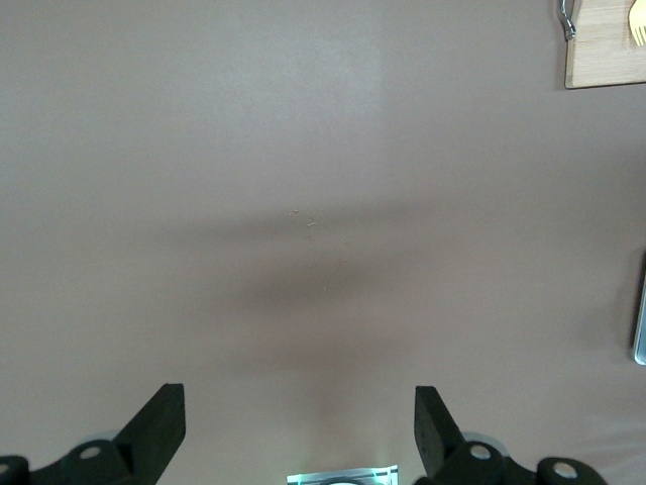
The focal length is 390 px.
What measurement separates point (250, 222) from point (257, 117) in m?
0.142

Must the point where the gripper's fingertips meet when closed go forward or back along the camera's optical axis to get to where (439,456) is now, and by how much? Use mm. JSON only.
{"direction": "back", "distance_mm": 47}

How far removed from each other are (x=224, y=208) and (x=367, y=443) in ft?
1.528

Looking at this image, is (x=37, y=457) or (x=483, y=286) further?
(x=37, y=457)

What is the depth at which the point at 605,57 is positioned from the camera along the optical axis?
0.511m

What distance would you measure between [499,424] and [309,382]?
1.134 ft

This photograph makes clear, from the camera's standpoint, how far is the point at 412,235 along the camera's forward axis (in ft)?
1.873

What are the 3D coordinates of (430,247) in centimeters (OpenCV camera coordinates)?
(15.4, 0.0, 57.8)

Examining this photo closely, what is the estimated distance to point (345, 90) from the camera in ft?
1.668

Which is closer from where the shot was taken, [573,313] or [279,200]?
[279,200]

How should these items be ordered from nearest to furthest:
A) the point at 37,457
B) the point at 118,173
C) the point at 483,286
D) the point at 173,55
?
1. the point at 173,55
2. the point at 118,173
3. the point at 483,286
4. the point at 37,457

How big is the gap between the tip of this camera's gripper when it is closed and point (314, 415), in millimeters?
535

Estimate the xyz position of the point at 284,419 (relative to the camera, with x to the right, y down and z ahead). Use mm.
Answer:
(-70, 288, 650)

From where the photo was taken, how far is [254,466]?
26.59 inches

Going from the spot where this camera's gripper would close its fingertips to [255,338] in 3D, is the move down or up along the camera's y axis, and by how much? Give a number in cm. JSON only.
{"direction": "down", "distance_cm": 8.0}

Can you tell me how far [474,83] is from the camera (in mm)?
515

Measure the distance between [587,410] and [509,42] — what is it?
2.038 feet

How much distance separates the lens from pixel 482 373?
2.122 feet

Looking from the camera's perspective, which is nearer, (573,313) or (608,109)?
(608,109)

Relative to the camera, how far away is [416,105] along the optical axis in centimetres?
51.9

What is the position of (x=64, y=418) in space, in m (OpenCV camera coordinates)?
(-0.422, 0.277, 0.625)

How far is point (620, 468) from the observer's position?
2.370ft

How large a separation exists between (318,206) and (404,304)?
20.2 cm

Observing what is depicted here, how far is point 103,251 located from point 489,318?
23.13 inches

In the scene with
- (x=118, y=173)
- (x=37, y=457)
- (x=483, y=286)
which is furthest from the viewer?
(x=37, y=457)

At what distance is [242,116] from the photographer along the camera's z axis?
510 mm

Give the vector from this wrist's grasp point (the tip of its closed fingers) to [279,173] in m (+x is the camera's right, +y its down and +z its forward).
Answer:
(-0.054, -0.163, 0.370)
